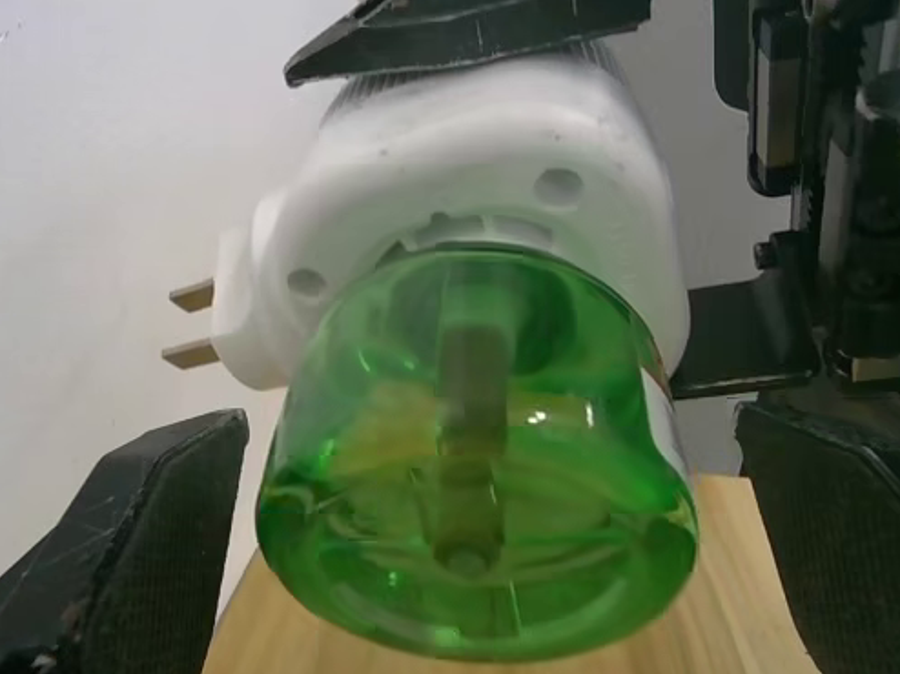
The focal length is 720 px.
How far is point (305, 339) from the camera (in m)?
0.10
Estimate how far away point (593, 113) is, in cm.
8.5
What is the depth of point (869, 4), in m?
0.08
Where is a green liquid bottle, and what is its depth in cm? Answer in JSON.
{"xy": [478, 494], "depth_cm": 7.4}
